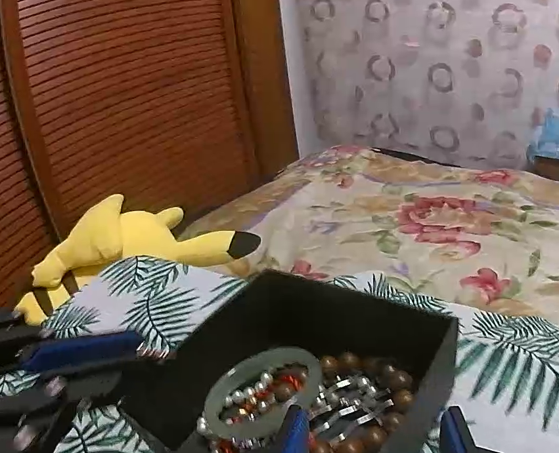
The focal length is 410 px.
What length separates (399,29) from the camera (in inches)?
70.91

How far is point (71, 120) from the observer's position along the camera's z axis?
2.892 ft

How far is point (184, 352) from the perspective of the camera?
21.1cm

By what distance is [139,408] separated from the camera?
18.7 centimetres

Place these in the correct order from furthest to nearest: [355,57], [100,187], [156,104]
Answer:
[355,57], [156,104], [100,187]

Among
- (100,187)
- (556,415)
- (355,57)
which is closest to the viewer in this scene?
(556,415)

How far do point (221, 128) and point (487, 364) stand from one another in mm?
1191

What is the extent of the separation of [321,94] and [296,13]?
1.694 ft

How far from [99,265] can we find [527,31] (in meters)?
1.838

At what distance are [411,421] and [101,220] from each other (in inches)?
26.56

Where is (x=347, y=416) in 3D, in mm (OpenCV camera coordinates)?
(32, 95, 185)

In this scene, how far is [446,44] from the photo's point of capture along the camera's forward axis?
1693 mm

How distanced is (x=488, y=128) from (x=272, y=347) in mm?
1864

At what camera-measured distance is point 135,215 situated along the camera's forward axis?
75.1 cm

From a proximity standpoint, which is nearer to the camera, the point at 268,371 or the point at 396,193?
the point at 268,371

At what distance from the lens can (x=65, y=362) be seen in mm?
147

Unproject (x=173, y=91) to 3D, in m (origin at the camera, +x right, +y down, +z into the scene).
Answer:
(-0.322, -0.402, 1.118)

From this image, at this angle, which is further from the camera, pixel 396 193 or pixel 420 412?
pixel 396 193

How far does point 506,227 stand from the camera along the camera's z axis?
0.889 m

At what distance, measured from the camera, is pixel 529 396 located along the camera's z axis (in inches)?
7.07

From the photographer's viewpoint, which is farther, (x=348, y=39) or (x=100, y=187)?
(x=348, y=39)

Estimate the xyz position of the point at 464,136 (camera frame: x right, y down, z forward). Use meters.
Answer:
(0.877, -0.486, 1.834)

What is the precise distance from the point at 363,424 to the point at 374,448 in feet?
0.056
